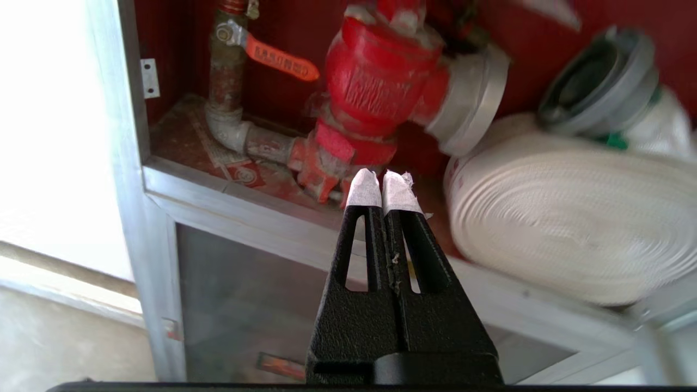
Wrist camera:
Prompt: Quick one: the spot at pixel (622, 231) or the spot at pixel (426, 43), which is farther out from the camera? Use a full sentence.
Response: Between the spot at pixel (426, 43) and the spot at pixel (622, 231), the object deeper in the scene is the spot at pixel (622, 231).

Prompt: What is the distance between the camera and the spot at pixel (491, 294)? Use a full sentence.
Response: In camera coordinates, the spot at pixel (491, 294) has a depth of 41.9 centimeters.

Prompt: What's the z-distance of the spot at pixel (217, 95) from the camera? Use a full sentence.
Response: In this image, the depth of the spot at pixel (217, 95) is roughly 38.5 centimeters.

